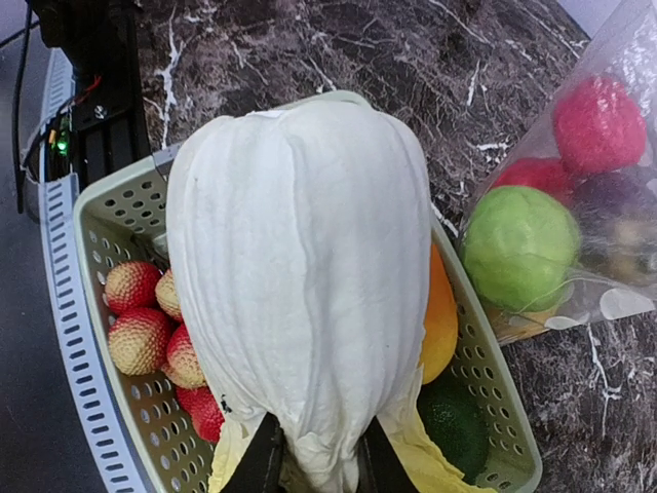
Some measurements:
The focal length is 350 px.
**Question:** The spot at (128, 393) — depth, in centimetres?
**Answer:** Approx. 16.3 centimeters.

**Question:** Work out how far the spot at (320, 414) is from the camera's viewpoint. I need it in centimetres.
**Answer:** Approx. 7.2 centimeters.

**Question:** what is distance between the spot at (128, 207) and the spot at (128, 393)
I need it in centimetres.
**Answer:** Approx. 12.1 centimeters.

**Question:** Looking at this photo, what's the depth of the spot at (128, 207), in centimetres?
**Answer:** Approx. 21.4 centimeters.

